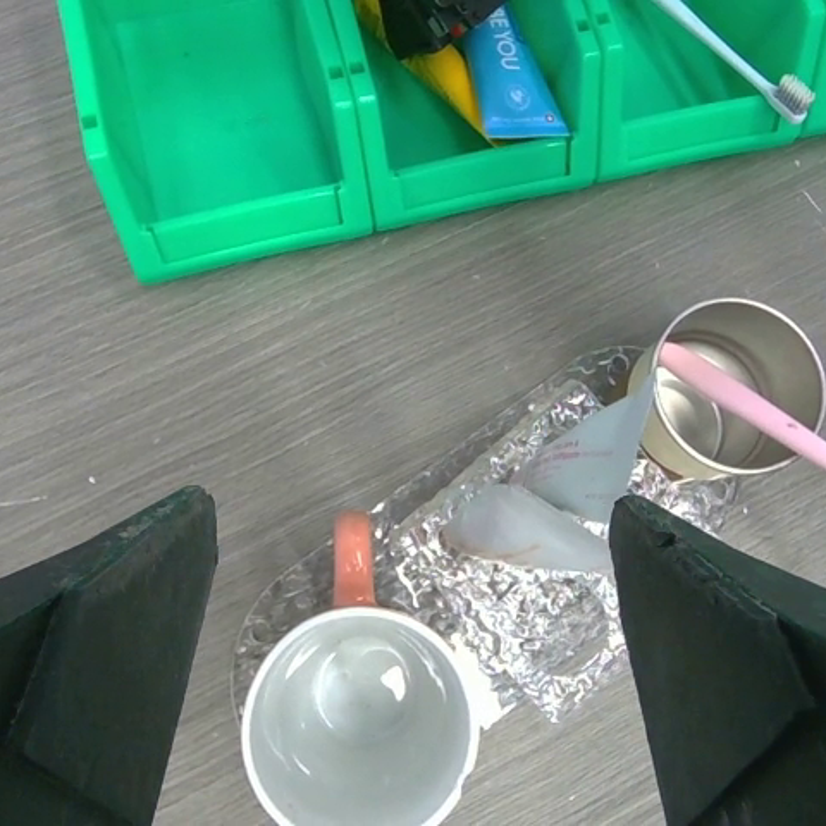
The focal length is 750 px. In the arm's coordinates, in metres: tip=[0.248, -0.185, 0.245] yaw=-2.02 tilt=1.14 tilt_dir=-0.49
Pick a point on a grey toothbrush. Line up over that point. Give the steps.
Grey toothbrush: pixel (790, 95)
Where the gripper would land: (386, 563)
Gap right in the picture ≈ 0.203 m
Gap up in the picture ≈ 0.235 m
Picture right, in the arm's axes = (cos(yaw), sin(yaw)) = (cos(-2.02), sin(-2.02)) = (-0.434, -0.901)
Picture up, in the arm's axes = (-sin(yaw), cos(yaw)) = (0.901, -0.434)
Move = gap right * picture right + gap up * picture up = 0.203 * (-0.434, -0.901) + 0.235 * (0.901, -0.434) = (0.124, -0.285) m
Goal = tip + move = (0.248, -0.185) + (0.124, -0.285) = (0.372, -0.470) m
Length of the move = sqrt(0.124^2 + (-0.285)^2) = 0.311 m
Lined up before moving (within 0.02 m)? 0.311 >= 0.02, so no
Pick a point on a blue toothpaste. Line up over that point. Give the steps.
Blue toothpaste: pixel (517, 102)
Where the gripper would land: (386, 563)
Gap right in the picture ≈ 0.064 m
Gap up in the picture ≈ 0.231 m
Picture right, in the arm's axes = (cos(yaw), sin(yaw)) = (cos(-2.02), sin(-2.02)) = (-0.434, -0.901)
Picture up, in the arm's axes = (-sin(yaw), cos(yaw)) = (0.901, -0.434)
Move = gap right * picture right + gap up * picture up = 0.064 * (-0.434, -0.901) + 0.231 * (0.901, -0.434) = (0.180, -0.158) m
Goal = tip + move = (0.248, -0.185) + (0.180, -0.158) = (0.428, -0.343) m
Length of the move = sqrt(0.180^2 + (-0.158)^2) = 0.240 m
Lined up before moving (within 0.02 m)? 0.240 >= 0.02, so no
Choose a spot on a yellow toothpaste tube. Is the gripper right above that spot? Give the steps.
Yellow toothpaste tube: pixel (441, 67)
Where the gripper would land: (386, 563)
Gap right in the picture ≈ 0.027 m
Gap up in the picture ≈ 0.259 m
Picture right, in the arm's axes = (cos(yaw), sin(yaw)) = (cos(-2.02), sin(-2.02)) = (-0.434, -0.901)
Picture up, in the arm's axes = (-sin(yaw), cos(yaw)) = (0.901, -0.434)
Move = gap right * picture right + gap up * picture up = 0.027 * (-0.434, -0.901) + 0.259 * (0.901, -0.434) = (0.222, -0.137) m
Goal = tip + move = (0.248, -0.185) + (0.222, -0.137) = (0.470, -0.322) m
Length of the move = sqrt(0.222^2 + (-0.137)^2) = 0.261 m
Lined up (within 0.02 m)? 0.261 >= 0.02, so no
